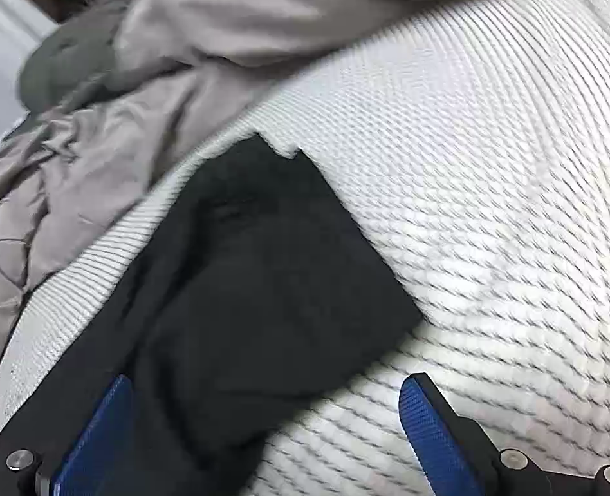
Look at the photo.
distant one of point (449, 138), point (43, 142):
point (43, 142)
more distant: point (6, 129) or point (95, 256):
point (6, 129)
Euclidean point (566, 135)–point (6, 129):
1.884 m
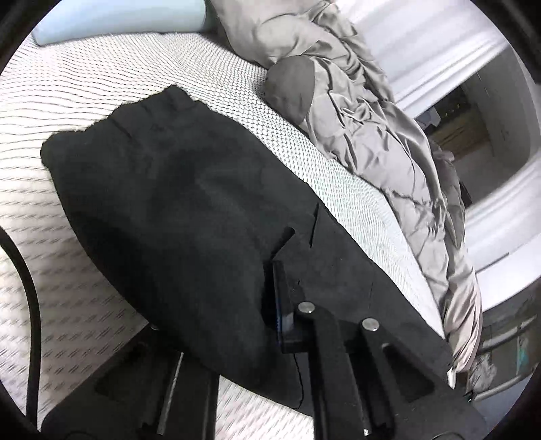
distant one of point (297, 340), point (396, 232):
point (396, 232)
more distant: point (282, 343) or point (416, 276):
point (416, 276)
Euclidean point (297, 340)–point (282, 343):
0.006 m
